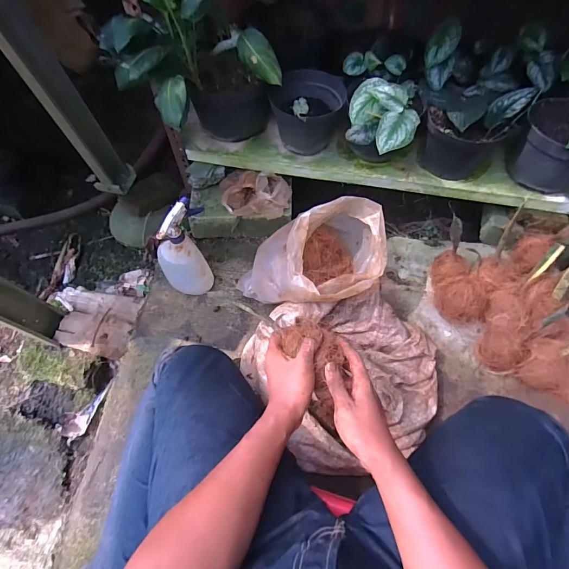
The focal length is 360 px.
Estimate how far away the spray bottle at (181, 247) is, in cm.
79.6
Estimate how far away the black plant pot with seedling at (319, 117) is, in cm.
87.2
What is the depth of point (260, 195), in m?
0.878
